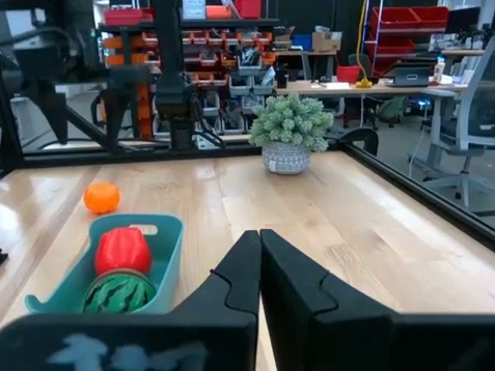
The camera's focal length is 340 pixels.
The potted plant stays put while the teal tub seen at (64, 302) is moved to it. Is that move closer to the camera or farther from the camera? farther
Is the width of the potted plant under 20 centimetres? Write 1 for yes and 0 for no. 1
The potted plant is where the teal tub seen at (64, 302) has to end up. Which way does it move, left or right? right
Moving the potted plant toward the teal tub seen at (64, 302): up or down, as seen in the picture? down
